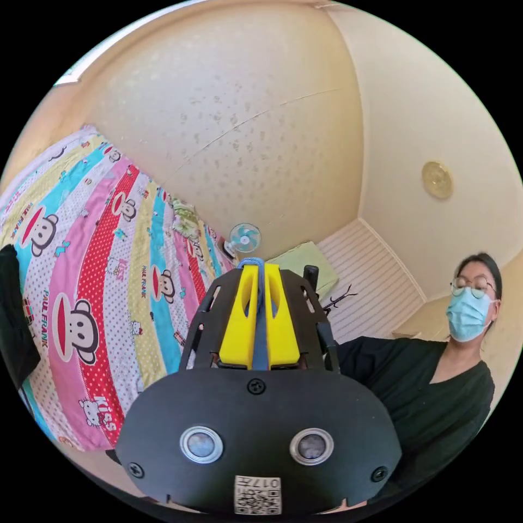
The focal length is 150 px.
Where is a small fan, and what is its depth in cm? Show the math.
Location: (244, 237)
Edges: (230, 233), (255, 249)
Span in the image = √((255 - 230)² + (249 - 233)²) = 30 px
True span ≈ 33.7 cm
Depth = focal length × true span / span in the image = 150 × 33.7 / 30 = 168.5 cm
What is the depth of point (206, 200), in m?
1.419
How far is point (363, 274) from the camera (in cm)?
241.2
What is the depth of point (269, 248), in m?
2.428
